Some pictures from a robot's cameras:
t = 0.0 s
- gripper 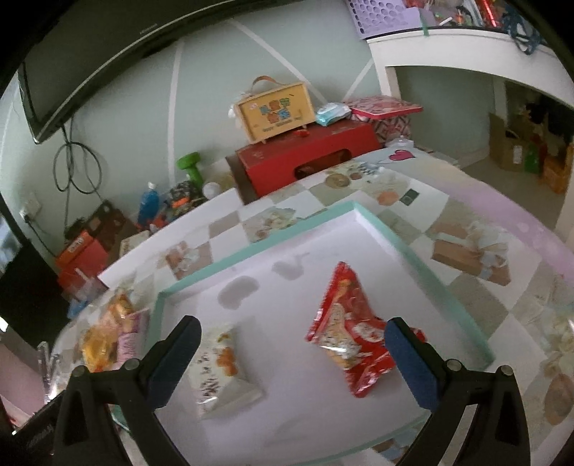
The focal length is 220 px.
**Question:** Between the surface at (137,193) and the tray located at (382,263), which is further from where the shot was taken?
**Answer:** In this photo, of the tray located at (382,263) and the surface at (137,193), the more distant one is the surface at (137,193).

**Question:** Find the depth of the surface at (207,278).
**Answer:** The distance between the lens and the surface at (207,278) is 10.6 inches.

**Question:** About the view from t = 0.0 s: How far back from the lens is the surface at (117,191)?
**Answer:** The depth of the surface at (117,191) is 21.7 inches.

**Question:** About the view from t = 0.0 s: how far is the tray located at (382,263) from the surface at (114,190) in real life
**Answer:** Taking depth into account, the surface at (114,190) and the tray located at (382,263) are 31.2 inches apart.

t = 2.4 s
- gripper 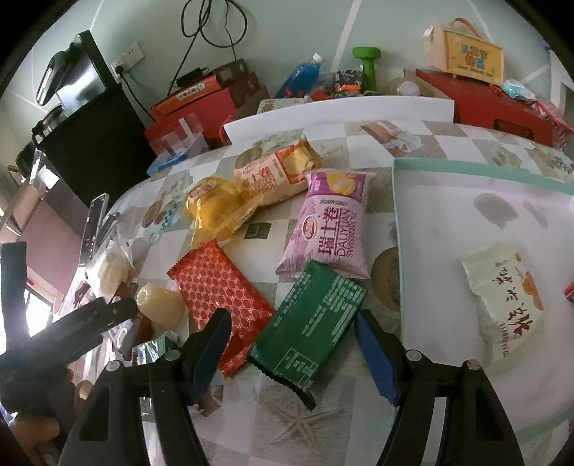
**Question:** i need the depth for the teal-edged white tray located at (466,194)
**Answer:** Along the camera's viewing axis, the teal-edged white tray located at (466,194) is 6.2 inches out.

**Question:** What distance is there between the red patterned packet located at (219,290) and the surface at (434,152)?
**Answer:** The segment joining the red patterned packet located at (219,290) and the surface at (434,152) has a length of 10.8 inches.

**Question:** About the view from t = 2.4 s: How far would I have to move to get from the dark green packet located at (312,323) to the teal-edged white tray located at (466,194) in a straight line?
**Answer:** The actual distance between the dark green packet located at (312,323) and the teal-edged white tray located at (466,194) is close to 7.5 inches.

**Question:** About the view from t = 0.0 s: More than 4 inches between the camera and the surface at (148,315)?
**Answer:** Yes.

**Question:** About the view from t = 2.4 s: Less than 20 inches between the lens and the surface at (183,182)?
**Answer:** Yes.

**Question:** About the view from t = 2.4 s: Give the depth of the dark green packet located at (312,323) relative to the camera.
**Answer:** The camera sees the dark green packet located at (312,323) at a depth of 4.5 inches.

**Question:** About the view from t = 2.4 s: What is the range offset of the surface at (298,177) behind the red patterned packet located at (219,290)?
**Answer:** Along the viewing axis, the surface at (298,177) lies beyond the red patterned packet located at (219,290) by 1.3 inches.

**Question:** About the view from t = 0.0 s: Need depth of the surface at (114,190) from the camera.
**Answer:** The surface at (114,190) sits 21.5 inches from the camera.

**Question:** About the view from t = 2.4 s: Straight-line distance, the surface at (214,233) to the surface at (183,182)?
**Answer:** Measured in 3D, the distance from the surface at (214,233) to the surface at (183,182) is 7.4 inches.

